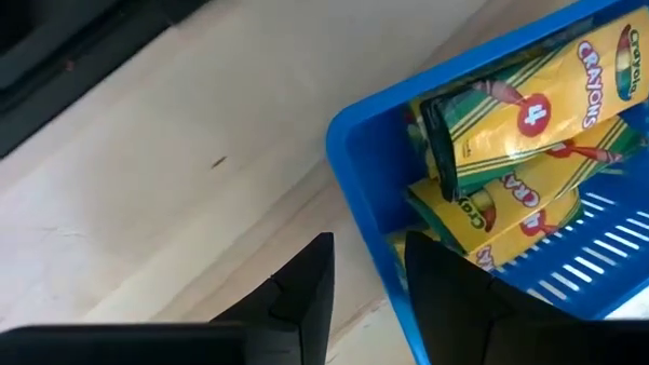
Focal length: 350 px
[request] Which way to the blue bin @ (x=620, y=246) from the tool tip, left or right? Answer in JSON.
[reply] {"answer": "right"}
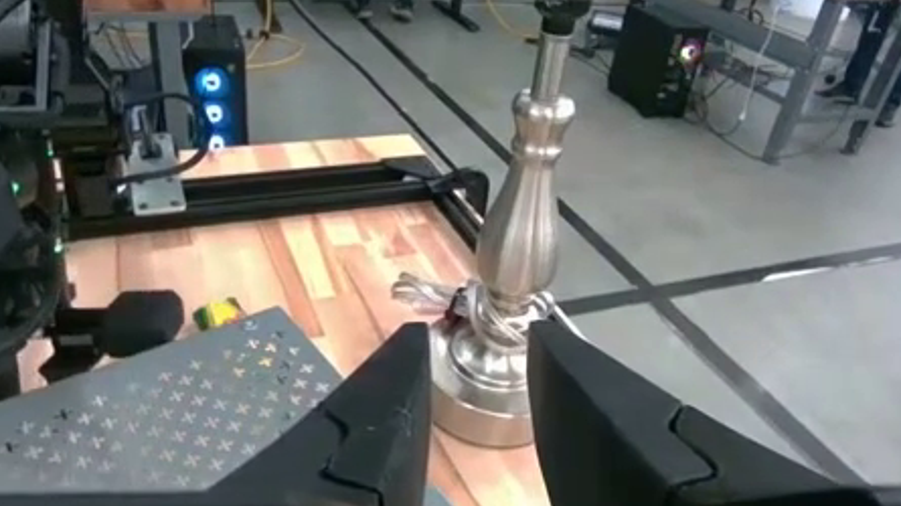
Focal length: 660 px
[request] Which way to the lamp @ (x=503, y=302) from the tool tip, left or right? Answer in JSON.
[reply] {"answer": "right"}
